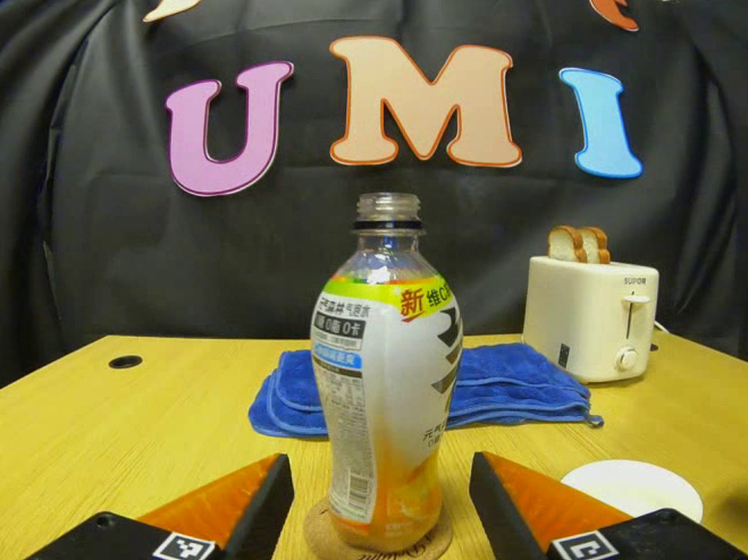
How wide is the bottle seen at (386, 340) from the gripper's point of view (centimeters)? Approx. 5.2 cm
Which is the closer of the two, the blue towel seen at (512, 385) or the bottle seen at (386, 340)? The bottle
